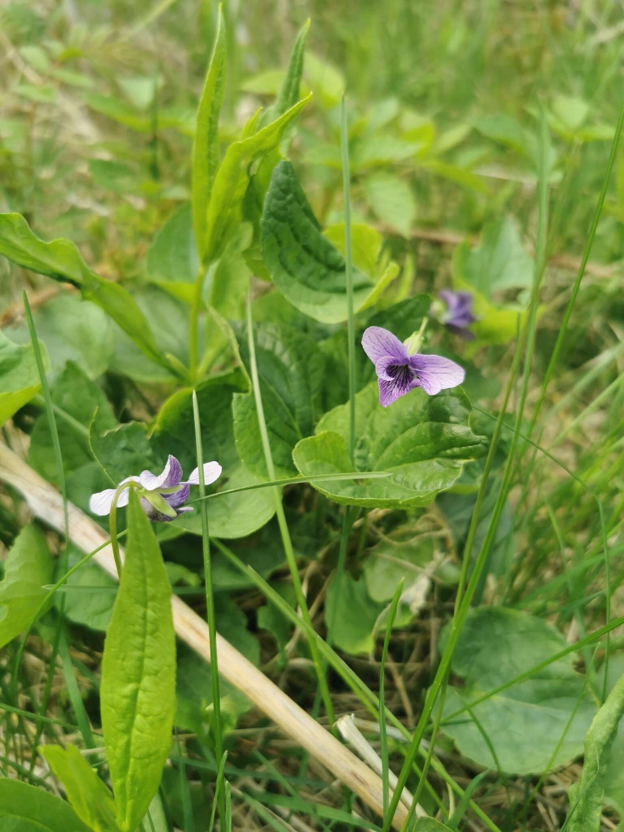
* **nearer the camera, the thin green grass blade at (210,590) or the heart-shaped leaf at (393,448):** the thin green grass blade
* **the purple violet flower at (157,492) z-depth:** 0.181 m
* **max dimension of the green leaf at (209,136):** 0.047 m
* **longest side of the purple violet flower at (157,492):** 0.023 m
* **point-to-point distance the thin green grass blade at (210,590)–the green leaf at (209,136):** 0.087 m
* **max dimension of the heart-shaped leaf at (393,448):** 0.034 m
